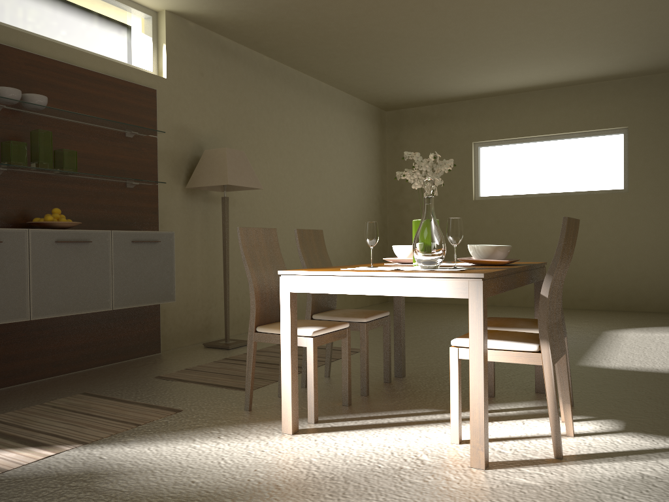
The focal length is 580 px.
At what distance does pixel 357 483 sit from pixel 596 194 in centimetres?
658

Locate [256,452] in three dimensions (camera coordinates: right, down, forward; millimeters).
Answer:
(-345, 889, 2557)

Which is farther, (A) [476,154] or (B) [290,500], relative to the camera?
(A) [476,154]

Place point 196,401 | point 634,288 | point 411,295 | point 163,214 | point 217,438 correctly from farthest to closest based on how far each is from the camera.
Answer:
1. point 634,288
2. point 163,214
3. point 196,401
4. point 217,438
5. point 411,295

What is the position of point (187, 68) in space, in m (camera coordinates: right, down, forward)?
(-1.35, -1.68, 5.33)

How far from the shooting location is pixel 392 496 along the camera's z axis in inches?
82.5

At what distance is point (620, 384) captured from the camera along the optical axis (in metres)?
3.68

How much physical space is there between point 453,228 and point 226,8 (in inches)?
138

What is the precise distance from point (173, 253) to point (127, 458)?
2.34m

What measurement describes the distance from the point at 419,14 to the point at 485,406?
13.3ft

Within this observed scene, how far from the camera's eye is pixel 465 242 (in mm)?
8511

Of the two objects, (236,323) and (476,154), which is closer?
(236,323)

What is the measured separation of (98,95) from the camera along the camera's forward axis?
14.6ft

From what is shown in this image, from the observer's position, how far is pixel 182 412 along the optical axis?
320cm

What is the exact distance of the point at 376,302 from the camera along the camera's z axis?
345 inches

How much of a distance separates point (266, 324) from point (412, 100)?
598 centimetres

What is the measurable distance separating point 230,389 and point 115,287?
3.91 ft

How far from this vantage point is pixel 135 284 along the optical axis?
4305 mm

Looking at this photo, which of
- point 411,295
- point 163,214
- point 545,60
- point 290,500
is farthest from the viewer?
point 545,60

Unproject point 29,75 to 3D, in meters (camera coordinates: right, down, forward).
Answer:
(-2.09, -1.20, 3.96)

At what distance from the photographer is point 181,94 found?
207 inches

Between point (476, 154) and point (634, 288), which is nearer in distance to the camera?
point (634, 288)

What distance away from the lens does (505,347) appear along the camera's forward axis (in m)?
2.53
